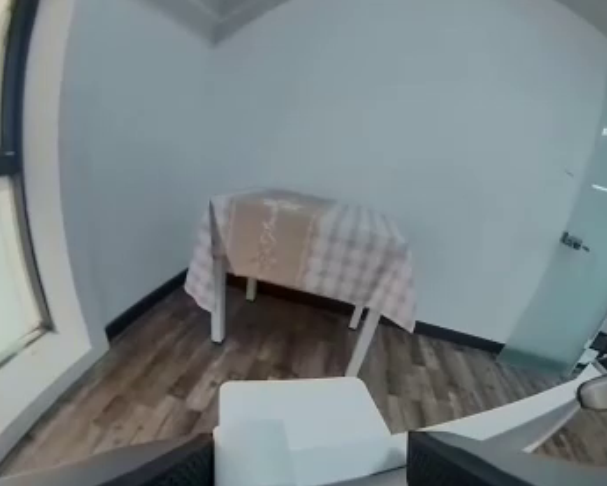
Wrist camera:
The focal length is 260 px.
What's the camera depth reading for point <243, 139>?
1.63 m
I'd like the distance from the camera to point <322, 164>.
1.58 m
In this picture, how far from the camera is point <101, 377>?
0.91 m
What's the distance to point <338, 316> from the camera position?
1.77 m
